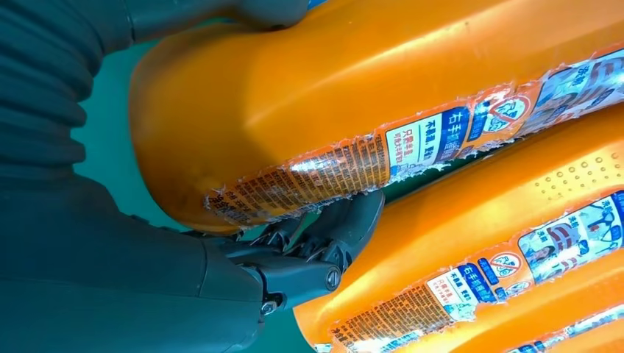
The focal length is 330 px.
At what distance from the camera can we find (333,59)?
3.70 inches

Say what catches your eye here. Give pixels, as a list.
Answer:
- torn printed label [412, 143]
